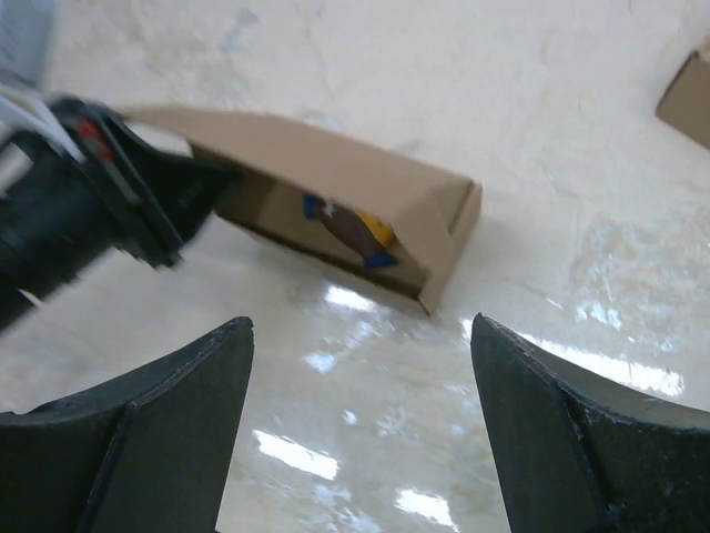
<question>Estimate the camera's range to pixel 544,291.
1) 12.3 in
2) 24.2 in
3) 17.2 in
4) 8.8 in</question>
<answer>1</answer>
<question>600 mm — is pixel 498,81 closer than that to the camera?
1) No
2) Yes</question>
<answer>2</answer>
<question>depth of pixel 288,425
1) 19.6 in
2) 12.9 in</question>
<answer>2</answer>
